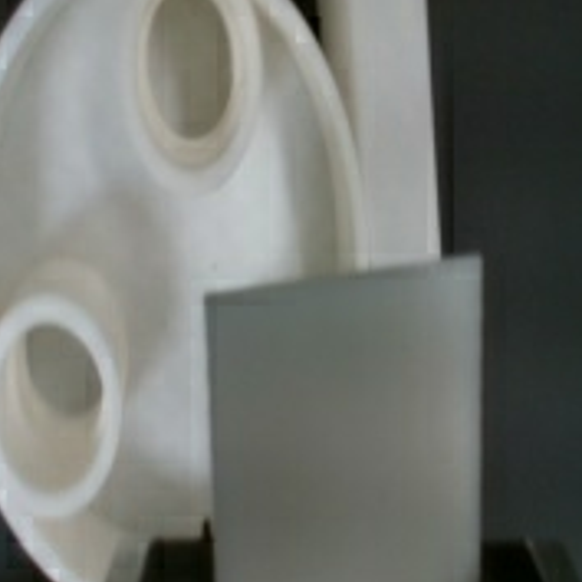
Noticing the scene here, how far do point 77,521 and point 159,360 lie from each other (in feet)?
0.107

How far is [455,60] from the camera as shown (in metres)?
0.167

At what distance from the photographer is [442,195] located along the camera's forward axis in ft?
0.567

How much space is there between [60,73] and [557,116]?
0.512 ft

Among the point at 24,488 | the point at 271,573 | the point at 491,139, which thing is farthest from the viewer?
the point at 491,139

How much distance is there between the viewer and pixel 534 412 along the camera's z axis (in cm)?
19.5

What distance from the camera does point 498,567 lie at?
81 mm

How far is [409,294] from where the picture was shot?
0.072 m

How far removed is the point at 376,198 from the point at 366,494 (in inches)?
2.74

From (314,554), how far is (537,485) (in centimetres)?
15.7

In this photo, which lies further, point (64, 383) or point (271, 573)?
point (64, 383)

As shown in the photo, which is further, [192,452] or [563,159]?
[563,159]

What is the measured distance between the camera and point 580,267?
189 mm

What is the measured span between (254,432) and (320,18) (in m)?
0.094

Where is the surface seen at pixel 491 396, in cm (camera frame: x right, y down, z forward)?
(7.4, 2.2, 19.0)

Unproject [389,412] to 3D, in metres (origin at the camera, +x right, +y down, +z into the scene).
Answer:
(0.014, 0.010, 0.074)

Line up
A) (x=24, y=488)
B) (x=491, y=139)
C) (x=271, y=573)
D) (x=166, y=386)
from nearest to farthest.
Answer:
1. (x=271, y=573)
2. (x=24, y=488)
3. (x=166, y=386)
4. (x=491, y=139)

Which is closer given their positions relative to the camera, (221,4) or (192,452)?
(221,4)

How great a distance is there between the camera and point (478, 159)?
0.570 feet

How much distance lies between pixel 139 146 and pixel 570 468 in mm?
175

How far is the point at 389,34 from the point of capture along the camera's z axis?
0.130m

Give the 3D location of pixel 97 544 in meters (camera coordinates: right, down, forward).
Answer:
(-0.054, 0.040, 0.146)

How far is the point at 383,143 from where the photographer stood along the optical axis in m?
0.134
